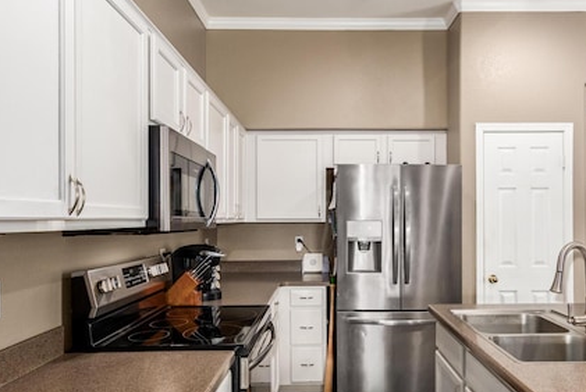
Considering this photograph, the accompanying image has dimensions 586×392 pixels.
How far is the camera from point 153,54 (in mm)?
1791

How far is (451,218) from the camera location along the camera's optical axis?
3.24 m

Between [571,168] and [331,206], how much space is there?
1.77 metres

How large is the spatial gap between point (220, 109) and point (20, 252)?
163 cm

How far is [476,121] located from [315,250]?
1.69 metres

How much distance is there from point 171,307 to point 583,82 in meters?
3.19

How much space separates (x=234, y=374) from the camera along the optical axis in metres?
1.77

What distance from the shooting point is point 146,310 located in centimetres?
232

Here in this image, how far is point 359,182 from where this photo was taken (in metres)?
3.32

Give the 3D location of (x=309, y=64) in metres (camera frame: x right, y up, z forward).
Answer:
(0.15, 1.08, 3.87)

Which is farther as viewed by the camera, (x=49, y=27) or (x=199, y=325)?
(x=199, y=325)

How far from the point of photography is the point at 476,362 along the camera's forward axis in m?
1.66

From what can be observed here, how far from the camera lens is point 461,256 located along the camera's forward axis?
3243 millimetres

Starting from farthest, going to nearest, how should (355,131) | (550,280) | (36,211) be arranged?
1. (355,131)
2. (550,280)
3. (36,211)

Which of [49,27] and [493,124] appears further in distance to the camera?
[493,124]

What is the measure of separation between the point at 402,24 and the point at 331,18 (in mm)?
578

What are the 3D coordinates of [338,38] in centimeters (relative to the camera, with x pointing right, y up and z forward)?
(39, 130, 384)

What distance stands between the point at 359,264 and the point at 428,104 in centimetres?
145

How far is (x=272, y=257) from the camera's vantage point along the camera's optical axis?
405 cm

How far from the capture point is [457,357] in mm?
1924

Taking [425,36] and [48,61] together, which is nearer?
[48,61]

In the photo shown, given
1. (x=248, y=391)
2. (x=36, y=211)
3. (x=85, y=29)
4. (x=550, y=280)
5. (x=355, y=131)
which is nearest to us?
(x=36, y=211)

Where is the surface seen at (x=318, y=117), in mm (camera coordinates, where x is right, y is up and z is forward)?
(216, 646, 3851)
